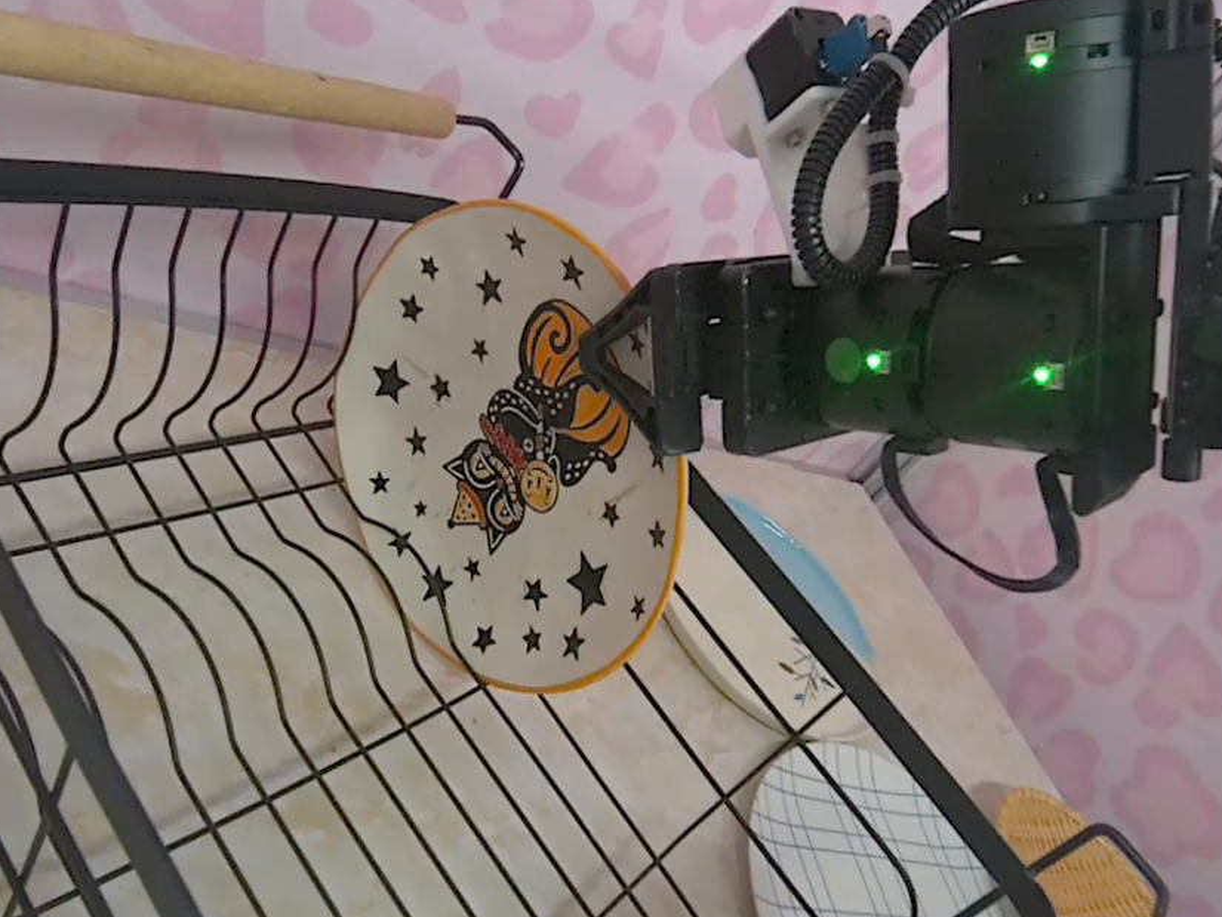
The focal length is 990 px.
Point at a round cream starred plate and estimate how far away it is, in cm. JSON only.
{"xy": [510, 488], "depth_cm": 48.9}
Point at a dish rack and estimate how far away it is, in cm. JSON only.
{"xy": [382, 895], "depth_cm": 42.4}
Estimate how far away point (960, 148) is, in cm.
30.0
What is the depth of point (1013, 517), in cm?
93.0
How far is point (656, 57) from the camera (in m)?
0.622
